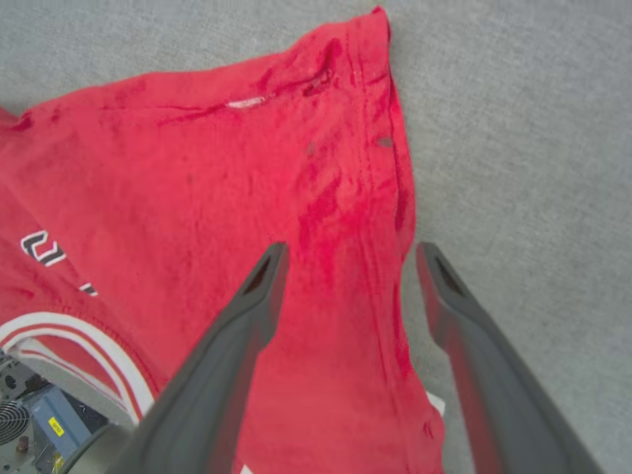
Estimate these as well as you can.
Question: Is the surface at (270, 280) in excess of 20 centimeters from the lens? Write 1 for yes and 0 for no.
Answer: 0

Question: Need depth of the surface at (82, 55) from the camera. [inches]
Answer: It's roughly 7.9 inches from the lens.

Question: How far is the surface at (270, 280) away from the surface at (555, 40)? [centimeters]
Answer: Around 18.2 centimeters, point to point.

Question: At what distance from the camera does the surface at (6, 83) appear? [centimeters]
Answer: The depth is 21.5 centimeters.

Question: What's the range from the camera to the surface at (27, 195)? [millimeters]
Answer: Roughly 192 millimeters.

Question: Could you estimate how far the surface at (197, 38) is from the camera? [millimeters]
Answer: 183 millimeters from the camera.

